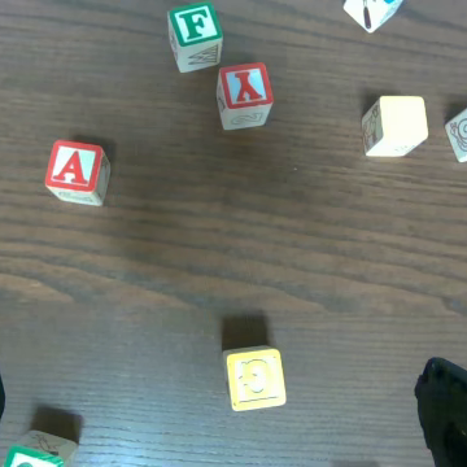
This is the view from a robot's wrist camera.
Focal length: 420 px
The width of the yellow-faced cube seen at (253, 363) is 30 mm.
